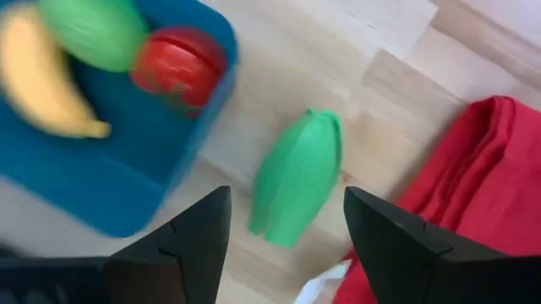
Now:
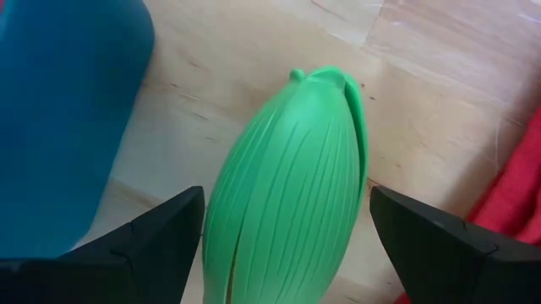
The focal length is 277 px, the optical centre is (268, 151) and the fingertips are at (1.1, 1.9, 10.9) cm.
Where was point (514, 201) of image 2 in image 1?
[422, 193]
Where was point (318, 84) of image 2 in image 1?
[321, 119]
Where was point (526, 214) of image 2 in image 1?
[426, 201]
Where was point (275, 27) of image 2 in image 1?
[301, 81]
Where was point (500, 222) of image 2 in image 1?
[414, 205]
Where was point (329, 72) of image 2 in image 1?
[327, 114]
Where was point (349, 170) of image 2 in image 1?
[329, 164]
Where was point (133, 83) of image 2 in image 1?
[220, 107]
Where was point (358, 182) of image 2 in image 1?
[334, 171]
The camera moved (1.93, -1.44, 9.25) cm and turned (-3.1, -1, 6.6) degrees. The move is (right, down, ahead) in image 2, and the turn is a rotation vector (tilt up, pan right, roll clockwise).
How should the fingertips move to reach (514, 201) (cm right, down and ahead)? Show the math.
Match in image 1: (422, 193)
Lens distortion: small
Without the rotation = (422, 193) rotated by (3.1, 1, -6.6) degrees = (431, 160)
Parallax in x = 431 − 514 = -83 px
Pixels from centre = 431 − 268 = 163 px
Depth = (focal length × move right − pixels from centre × move ahead) / parallax = (277 × 1.93 − 163 × 9.25) / (-83) = (534.61 − 1507.75) / (-83) = -973.14 / (-83) = 11.7 cm
Right of the camera = (x − centre x) × depth / focal length = (514 − 268) × 11.7 / 277 = 10.4 cm
Down from the camera = (y − centre y) × depth / focal length = (201 − 151) × 11.7 / 277 = 2.1 cm
From the fingertips = (right, down, depth) − fingertips = (10.4, 2.1, 11.7) − (1.1, 1.9, 10.9) = (9.3, 0.2, 0.8) cm
Is that point where the fingertips would close? no
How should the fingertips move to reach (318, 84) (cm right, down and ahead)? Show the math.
Match in image 1: (321, 119)
Lens distortion: small, but there's too little parallax to triangulate reliably
Estimated depth ≈ 9.2 cm
Right of the camera = (x − centre x) × depth / focal length = (318 − 268) × 9.2 / 277 = 1.7 cm
Down from the camera = (y − centre y) × depth / focal length = (84 − 151) × 9.2 / 277 = -2.2 cm
From the fingertips = (right, down, depth) − fingertips = (1.7, -2.2, 9.2) − (1.1, 1.9, 10.9) = (0.6, -4.1, -1.7) cm
Is that point where the fingertips would close? no
